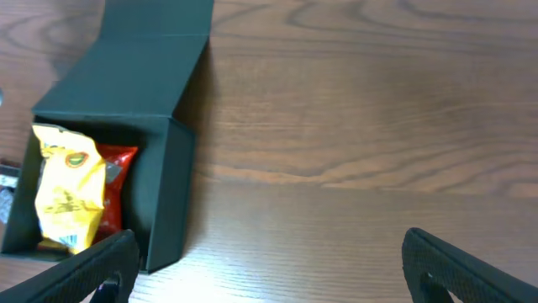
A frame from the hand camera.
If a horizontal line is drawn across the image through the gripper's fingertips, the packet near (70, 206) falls above it.
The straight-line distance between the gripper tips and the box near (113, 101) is 34.0 cm.
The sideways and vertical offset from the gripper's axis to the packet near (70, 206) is 24.5 cm to the left and 13.2 cm down.
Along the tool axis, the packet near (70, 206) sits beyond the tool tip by 20.2 cm.
